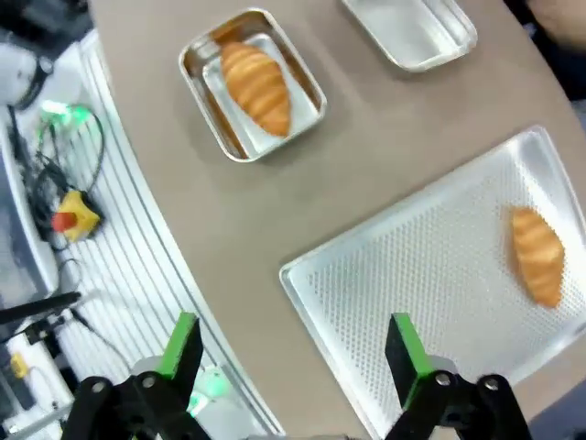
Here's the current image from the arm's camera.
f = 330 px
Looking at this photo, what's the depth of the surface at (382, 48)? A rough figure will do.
332 mm
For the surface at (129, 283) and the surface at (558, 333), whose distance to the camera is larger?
The surface at (129, 283)
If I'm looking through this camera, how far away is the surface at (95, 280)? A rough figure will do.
623 mm
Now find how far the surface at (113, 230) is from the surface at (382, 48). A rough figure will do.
584 mm
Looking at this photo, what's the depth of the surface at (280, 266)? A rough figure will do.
413 mm
